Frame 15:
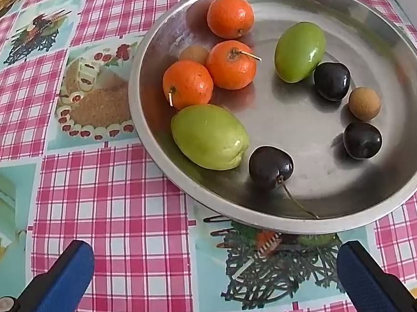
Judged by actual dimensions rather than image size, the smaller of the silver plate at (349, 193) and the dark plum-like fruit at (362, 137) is the dark plum-like fruit.
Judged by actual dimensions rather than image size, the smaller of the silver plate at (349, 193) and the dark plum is the dark plum.
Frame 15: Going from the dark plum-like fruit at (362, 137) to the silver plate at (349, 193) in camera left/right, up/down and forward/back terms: 0.9 centimetres left, 3.7 centimetres down and 0.2 centimetres forward.
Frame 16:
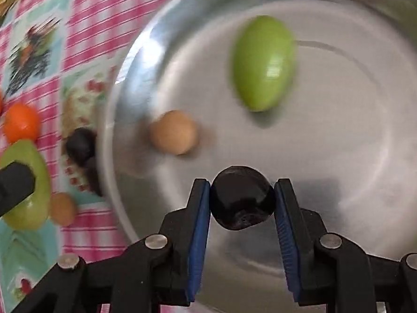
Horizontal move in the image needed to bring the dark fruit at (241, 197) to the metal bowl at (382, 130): right.
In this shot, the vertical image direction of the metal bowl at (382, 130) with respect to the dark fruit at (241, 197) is up.
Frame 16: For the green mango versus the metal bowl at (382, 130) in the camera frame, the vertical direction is up.
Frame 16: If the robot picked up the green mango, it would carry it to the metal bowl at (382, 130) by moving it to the right in the frame.
